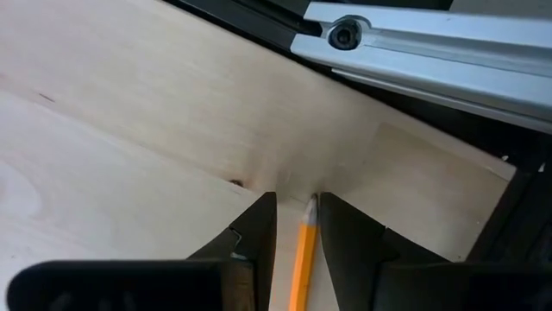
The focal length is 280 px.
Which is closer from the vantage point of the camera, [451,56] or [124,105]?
[451,56]

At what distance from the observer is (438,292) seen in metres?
0.04

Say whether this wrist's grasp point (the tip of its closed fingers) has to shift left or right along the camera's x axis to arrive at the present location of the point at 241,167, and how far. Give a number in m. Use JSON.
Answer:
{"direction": "left", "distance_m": 0.025}

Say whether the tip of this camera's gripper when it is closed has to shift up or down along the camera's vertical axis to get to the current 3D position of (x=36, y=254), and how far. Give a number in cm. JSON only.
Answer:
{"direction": "down", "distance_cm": 1.9}

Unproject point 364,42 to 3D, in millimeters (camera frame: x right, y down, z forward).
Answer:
(28, -37, 89)

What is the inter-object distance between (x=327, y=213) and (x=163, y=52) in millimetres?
81

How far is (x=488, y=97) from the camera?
6.9cm

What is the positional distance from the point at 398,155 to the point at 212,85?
3.12 inches

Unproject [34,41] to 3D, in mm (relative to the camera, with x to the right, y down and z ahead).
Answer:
(-85, -41, 97)

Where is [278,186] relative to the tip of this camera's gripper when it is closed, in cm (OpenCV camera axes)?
(-1.0, -0.8, 0.3)

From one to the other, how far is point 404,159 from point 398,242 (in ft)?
0.19

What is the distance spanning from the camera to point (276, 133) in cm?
10.9

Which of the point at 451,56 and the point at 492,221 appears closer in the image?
the point at 451,56

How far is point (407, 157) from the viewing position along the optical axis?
115 mm

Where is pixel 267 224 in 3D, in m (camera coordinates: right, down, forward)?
(-0.003, 0.018, 0.077)

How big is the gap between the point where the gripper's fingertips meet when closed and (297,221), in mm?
11

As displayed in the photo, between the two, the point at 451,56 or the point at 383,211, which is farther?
the point at 383,211

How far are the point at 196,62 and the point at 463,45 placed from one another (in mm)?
84

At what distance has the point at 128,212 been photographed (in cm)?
11.0

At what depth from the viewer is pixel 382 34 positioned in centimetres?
8.5

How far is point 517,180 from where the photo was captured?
0.391 feet

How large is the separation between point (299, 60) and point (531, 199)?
0.375 feet

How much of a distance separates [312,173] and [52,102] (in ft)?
0.33

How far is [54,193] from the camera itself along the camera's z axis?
0.11m

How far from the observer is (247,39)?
10.4 cm
